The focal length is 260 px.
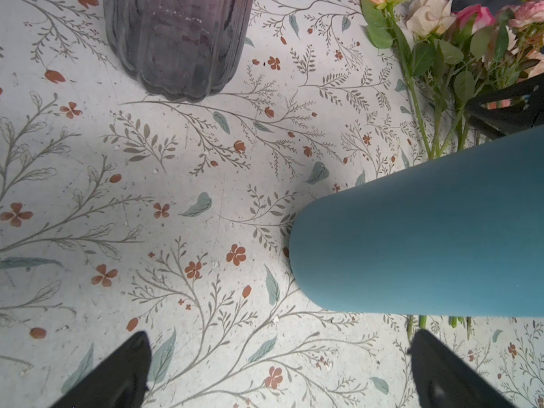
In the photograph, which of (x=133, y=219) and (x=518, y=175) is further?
(x=133, y=219)

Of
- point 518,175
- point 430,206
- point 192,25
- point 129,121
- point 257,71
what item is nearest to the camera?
point 518,175

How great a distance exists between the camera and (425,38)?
0.435m

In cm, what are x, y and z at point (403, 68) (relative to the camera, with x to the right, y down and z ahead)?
(20.2, -19.5, 39.3)

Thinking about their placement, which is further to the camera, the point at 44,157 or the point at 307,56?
the point at 307,56

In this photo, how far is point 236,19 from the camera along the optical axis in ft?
0.560

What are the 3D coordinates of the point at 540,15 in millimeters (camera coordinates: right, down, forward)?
(412, -271, 384)

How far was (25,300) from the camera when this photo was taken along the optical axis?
6.43 inches

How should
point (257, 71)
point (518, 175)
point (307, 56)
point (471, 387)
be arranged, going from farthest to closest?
point (307, 56)
point (257, 71)
point (518, 175)
point (471, 387)

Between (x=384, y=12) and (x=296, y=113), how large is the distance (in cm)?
26.8

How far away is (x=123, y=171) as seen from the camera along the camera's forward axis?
20.1 centimetres

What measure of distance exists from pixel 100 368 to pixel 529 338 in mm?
547

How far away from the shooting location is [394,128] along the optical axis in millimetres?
359

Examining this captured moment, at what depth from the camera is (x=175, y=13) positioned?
156mm

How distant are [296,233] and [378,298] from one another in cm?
8.3

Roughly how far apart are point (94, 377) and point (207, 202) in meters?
0.156

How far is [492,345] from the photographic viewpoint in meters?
0.345

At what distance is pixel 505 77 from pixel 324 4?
1.033 ft

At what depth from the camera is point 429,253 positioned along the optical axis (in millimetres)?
129

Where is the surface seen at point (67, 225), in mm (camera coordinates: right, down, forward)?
(-134, 13, 180)

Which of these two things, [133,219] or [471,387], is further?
[133,219]

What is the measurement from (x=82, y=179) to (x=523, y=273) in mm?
250

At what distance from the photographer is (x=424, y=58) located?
0.387m
